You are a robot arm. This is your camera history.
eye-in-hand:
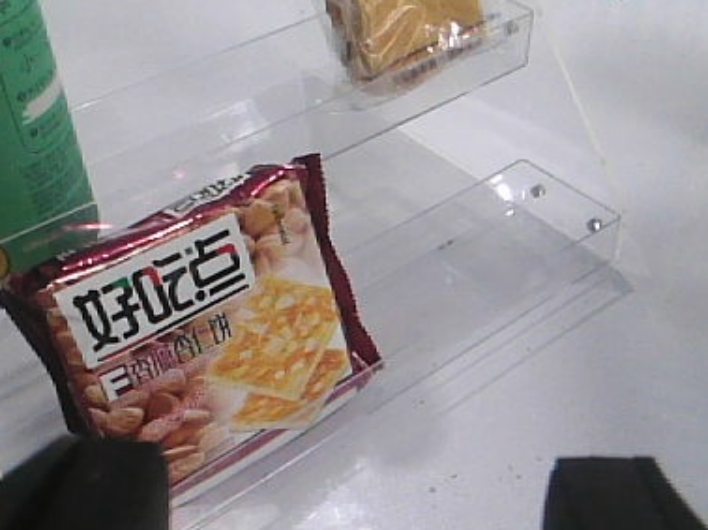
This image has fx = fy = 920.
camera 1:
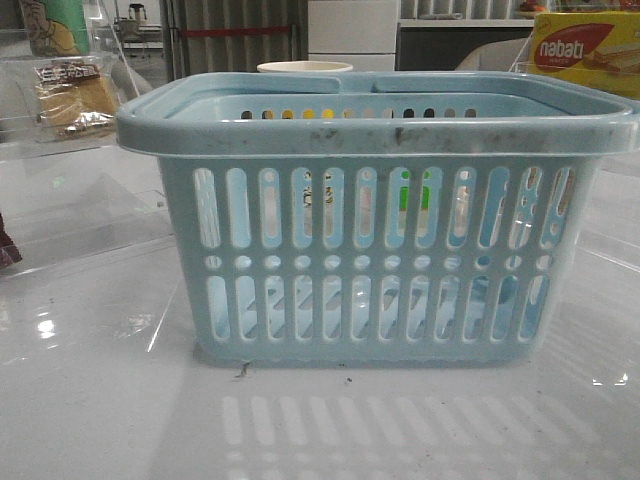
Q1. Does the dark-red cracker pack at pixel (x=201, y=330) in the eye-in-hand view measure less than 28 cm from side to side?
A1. yes

